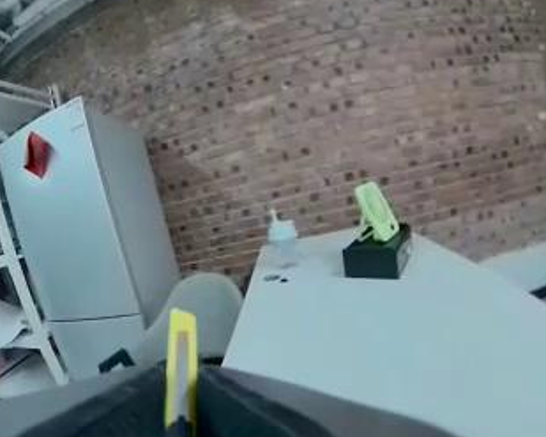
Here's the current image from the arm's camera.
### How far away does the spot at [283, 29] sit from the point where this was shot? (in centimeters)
130.6 cm

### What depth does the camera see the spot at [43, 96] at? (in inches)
44.3 in

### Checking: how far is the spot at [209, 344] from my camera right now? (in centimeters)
81.2 cm

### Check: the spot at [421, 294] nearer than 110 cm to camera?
Yep

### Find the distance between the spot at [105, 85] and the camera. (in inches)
51.4 in

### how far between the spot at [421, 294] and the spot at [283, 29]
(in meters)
1.376 m

